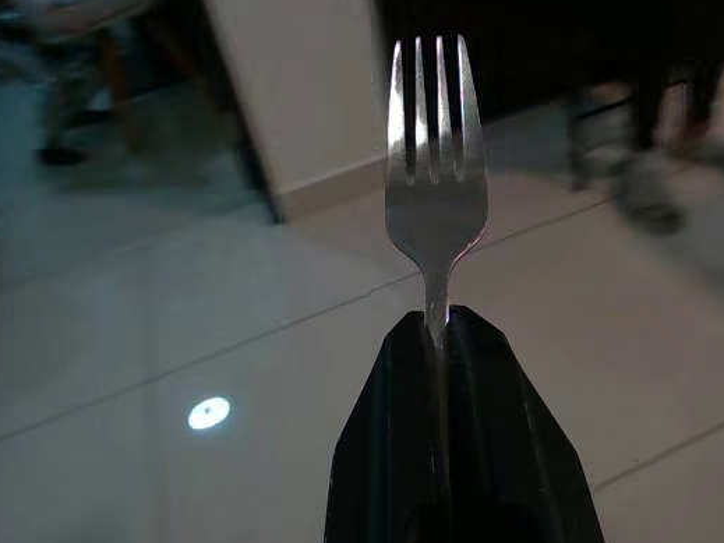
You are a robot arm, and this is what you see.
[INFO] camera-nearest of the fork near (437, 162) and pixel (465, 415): Pixel (465, 415)
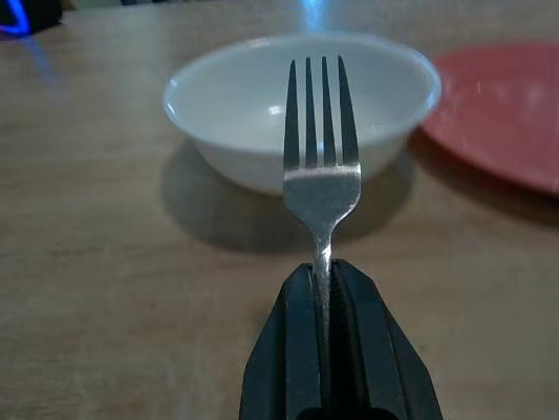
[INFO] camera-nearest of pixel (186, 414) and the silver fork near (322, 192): The silver fork near (322, 192)
